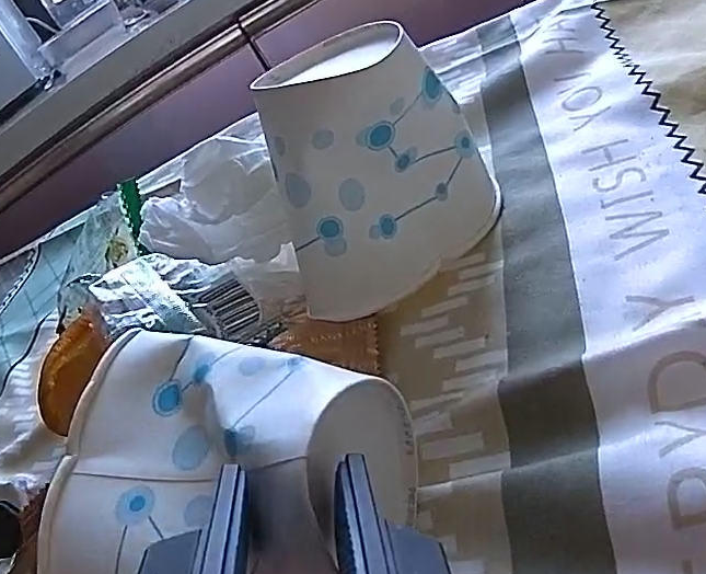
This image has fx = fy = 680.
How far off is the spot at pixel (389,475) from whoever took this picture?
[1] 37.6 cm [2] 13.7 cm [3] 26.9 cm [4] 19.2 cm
2
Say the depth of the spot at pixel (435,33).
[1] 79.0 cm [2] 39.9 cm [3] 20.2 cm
1
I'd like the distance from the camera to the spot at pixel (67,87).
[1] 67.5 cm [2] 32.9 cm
1
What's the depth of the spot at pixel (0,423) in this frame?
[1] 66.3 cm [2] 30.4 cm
2
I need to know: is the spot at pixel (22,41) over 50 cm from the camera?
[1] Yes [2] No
1
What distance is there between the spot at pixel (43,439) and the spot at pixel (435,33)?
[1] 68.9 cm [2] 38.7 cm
1
